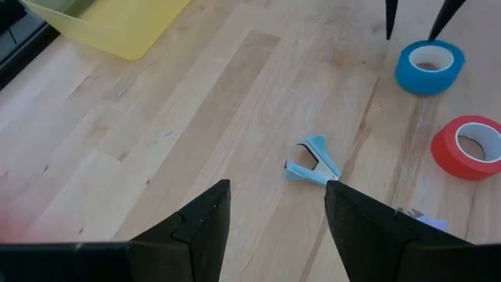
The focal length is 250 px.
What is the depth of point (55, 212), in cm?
28.1
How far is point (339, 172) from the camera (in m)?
0.253
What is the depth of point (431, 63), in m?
0.289
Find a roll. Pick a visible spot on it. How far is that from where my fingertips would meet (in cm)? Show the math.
Where the fingertips would meet: pixel (275, 188), depth: about 11.0 cm
Roll: pixel (475, 128), depth: about 24.6 cm
Forward = object depth - fingertip depth = 24.6 - 11.0 = 13.6 cm
Right of the fingertips: about 20.9 cm
Down from the fingertips: about -3.4 cm
Total distance = sqrt(forward^2 + right^2 + down^2) = sqrt(13.6^2 + 20.9^2 + (-3.4)^2) = 25.2 cm
